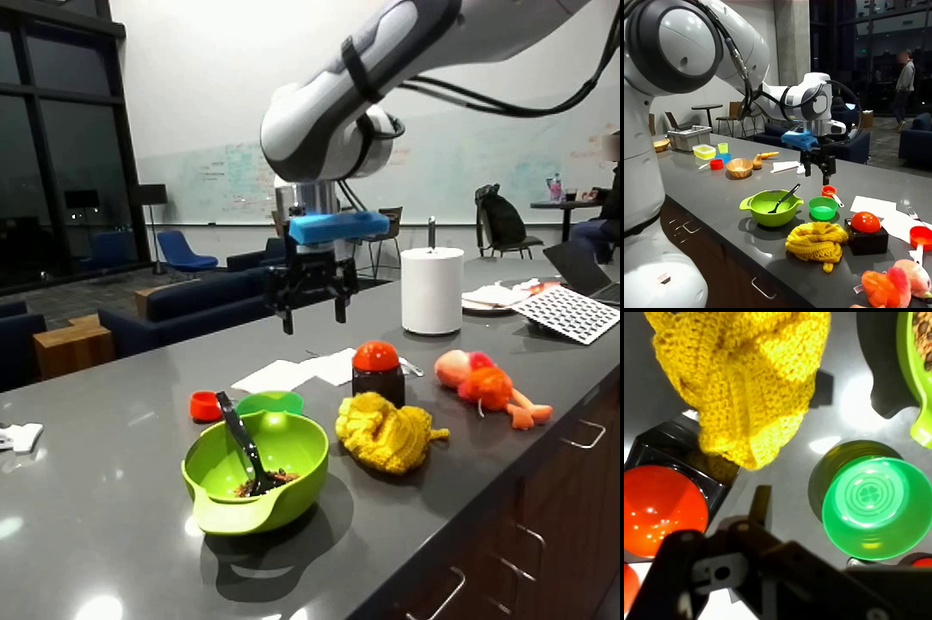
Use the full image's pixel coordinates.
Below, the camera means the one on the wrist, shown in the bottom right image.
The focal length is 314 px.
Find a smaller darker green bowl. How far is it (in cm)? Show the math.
Position in the image: (876, 543)
Opposite edges: (875, 458), (882, 559)
Apparent size = √((882 - 875)² + (559 - 458)²) = 101 px
Real size ≈ 11.5 cm
Depth = focal length · real size / apparent size = 314 · 11.5 / 101 = 35.8 cm
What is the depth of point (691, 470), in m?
0.282
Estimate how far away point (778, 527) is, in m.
0.388
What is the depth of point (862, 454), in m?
0.346
